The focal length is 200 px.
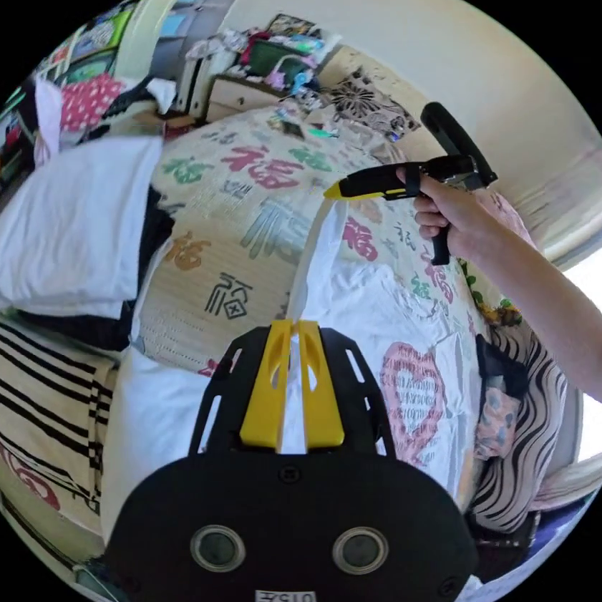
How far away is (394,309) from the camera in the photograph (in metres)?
0.388

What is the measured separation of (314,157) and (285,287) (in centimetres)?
50.1

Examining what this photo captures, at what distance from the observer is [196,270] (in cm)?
24.2

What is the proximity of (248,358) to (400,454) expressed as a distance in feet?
1.170

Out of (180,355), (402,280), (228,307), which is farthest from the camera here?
(402,280)

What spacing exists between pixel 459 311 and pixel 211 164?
0.832m

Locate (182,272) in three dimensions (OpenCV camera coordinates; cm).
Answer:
(-15.2, -3.9, 23.3)

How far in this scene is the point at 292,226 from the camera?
35.1 centimetres

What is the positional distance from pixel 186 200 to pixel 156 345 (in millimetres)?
240

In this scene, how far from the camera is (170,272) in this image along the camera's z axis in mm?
226

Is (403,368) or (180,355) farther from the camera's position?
(403,368)

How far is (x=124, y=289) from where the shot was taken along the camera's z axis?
0.120 m

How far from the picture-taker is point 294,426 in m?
0.215

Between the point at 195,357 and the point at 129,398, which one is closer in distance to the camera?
the point at 129,398

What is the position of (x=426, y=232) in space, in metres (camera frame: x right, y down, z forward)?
(0.151, -0.085, 0.210)

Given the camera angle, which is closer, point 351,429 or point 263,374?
point 351,429

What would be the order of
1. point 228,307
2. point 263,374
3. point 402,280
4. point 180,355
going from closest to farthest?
point 263,374 < point 180,355 < point 228,307 < point 402,280

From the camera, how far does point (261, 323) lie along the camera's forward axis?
0.840 feet

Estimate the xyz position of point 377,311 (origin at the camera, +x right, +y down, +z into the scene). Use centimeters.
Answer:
(14.4, 1.8, 36.4)

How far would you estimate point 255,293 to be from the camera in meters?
0.268

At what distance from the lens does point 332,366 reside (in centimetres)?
8.6

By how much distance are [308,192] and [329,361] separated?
0.428 metres

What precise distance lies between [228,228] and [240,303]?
126 mm
